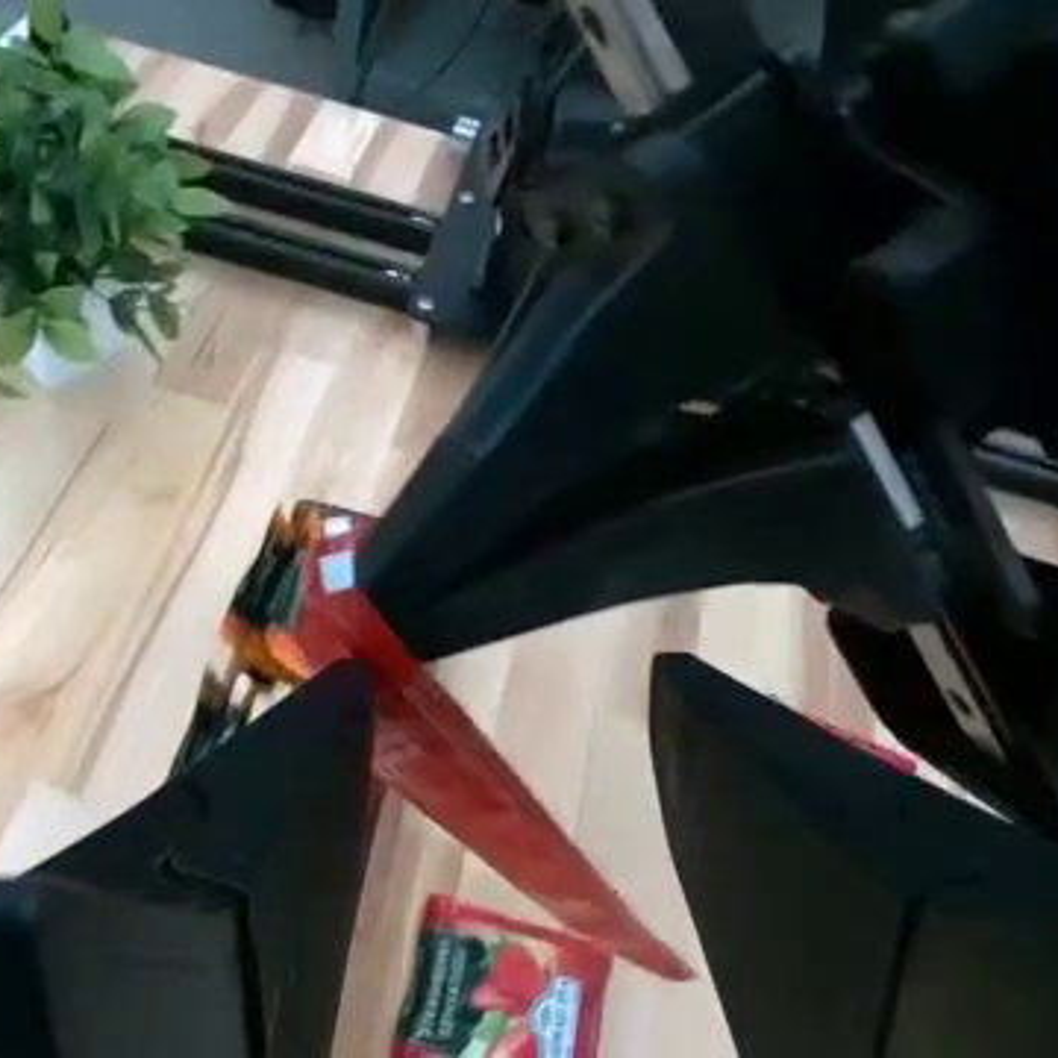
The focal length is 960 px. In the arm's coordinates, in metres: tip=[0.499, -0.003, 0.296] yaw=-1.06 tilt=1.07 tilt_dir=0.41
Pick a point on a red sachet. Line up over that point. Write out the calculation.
Red sachet: at (506, 974)
Where the gripper would land: (474, 798)
Error right in the picture ≈ 0.069 m
Error up in the picture ≈ 0.055 m, after correcting for the viewing angle (in raw pixels, the point is below the landing spot)
Picture right, in the arm's axes = (cos(yaw), sin(yaw)) = (cos(-1.06), sin(-1.06)) = (0.489, -0.872)
Picture up, in the arm's axes = (-sin(yaw), cos(yaw)) = (0.872, 0.489)
Move = error right · picture right + error up · picture up = 0.069 · (0.489, -0.872) + 0.055 · (0.872, 0.489) = (0.082, -0.033) m
Goal = tip + move = (0.499, -0.003) + (0.082, -0.033) = (0.581, -0.036) m
Length of the move = √(0.082² + (-0.033)²) = 0.088 m
Lined up before moving (within 0.02 m)? 0.088 ≥ 0.02, so no
